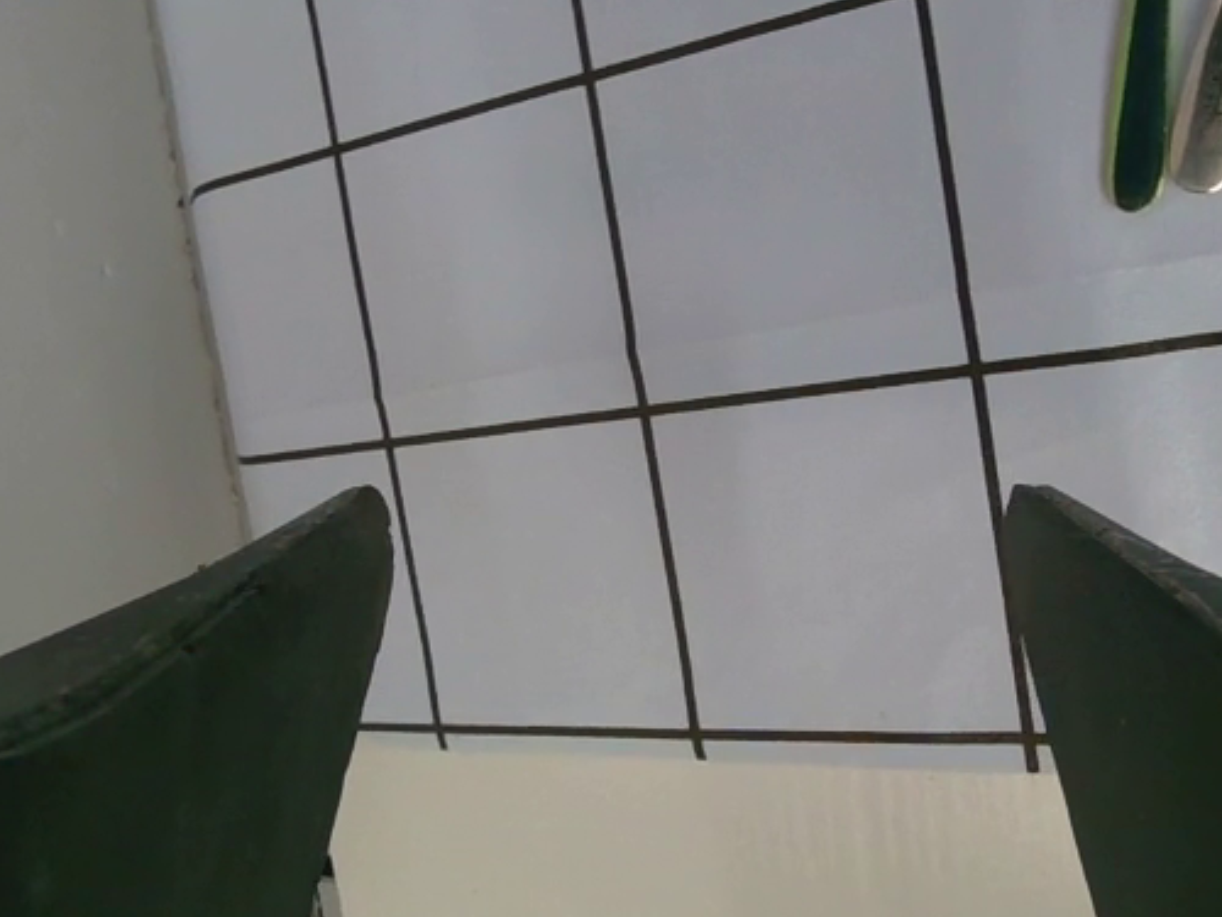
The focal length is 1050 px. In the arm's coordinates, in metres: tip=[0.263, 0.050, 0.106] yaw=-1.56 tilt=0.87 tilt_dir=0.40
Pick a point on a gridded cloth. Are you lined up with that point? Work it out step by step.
Gridded cloth: pixel (685, 279)
Going straight down, the gripper lands at: (883, 421)
Offset right in the picture ≈ -0.049 m
Offset up in the picture ≈ 0.032 m
Picture right, in the arm's axes = (cos(yaw), sin(yaw)) = (cos(-1.56), sin(-1.56)) = (0.011, -1.000)
Picture up, in the arm's axes = (-sin(yaw), cos(yaw)) = (1.000, 0.011)
Move = offset right · picture right + offset up · picture up = -0.049 · (0.011, -1.000) + 0.032 · (1.000, 0.011) = (0.031, 0.049) m
New position = tip + move = (0.263, 0.050) + (0.031, 0.049) = (0.294, 0.099) m
Length of the move = √(0.031² + 0.049²) = 0.058 m
Lined up (within 0.02 m)? 0.058 ≥ 0.02, so no
